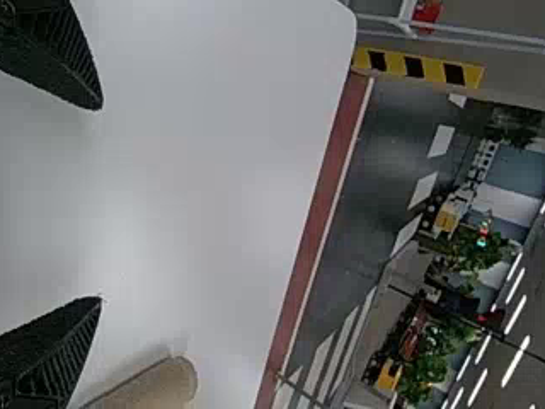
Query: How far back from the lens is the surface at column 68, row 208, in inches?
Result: 9.1 inches
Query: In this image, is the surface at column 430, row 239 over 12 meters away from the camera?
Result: nope
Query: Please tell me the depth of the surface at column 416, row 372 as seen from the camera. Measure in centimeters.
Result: 925.7 centimeters
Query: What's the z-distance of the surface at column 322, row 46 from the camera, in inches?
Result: 16.9 inches
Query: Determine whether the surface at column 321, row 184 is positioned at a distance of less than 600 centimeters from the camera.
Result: yep
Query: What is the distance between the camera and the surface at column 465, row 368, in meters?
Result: 9.745 meters
